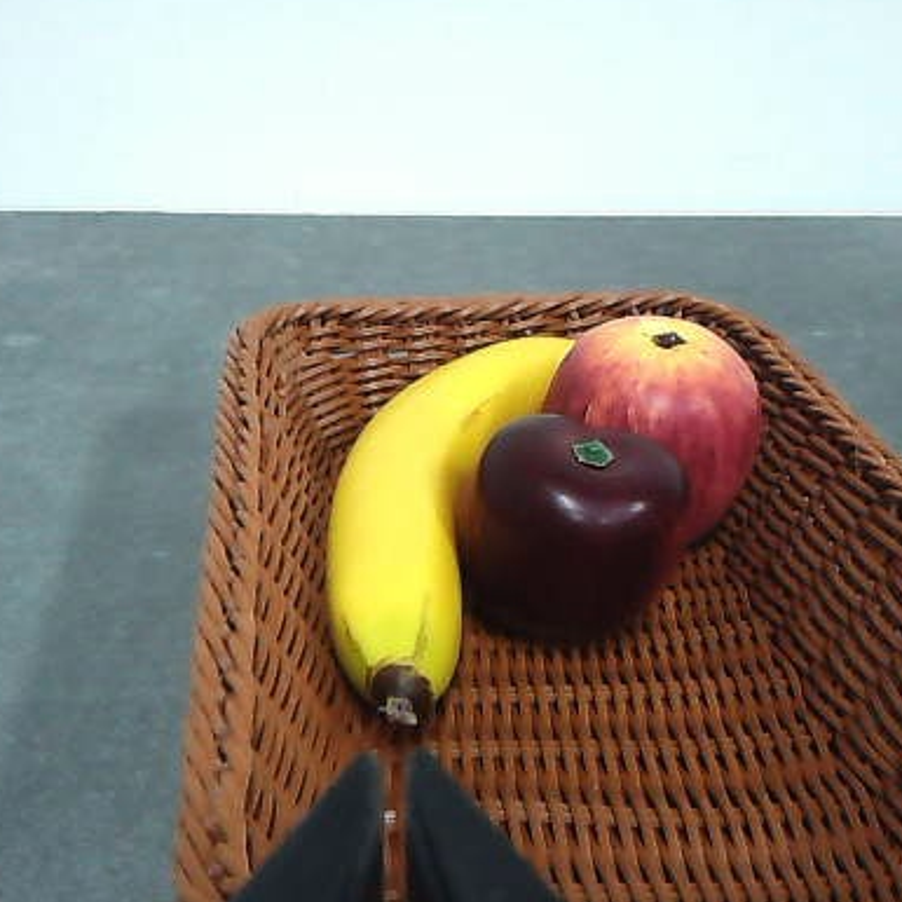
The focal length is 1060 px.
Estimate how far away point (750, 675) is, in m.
0.30
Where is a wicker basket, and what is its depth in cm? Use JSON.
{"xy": [800, 741], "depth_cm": 27.8}
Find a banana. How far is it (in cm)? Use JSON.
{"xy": [413, 516], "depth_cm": 29.5}
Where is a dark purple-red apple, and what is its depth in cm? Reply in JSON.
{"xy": [570, 525], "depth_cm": 27.4}
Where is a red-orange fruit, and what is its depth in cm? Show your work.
Location: (671, 397)
Endpoints: (590, 328), (742, 485)
Apparent size = sqrt((742 - 590)^2 + (485 - 328)^2) = 219 px
Physical size ≈ 6.8 cm
Distance from the camera = focal length * physical size / apparent size = 1060 * 6.8 / 219 = 32.9 cm
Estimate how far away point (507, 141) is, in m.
0.68
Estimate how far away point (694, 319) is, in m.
0.40
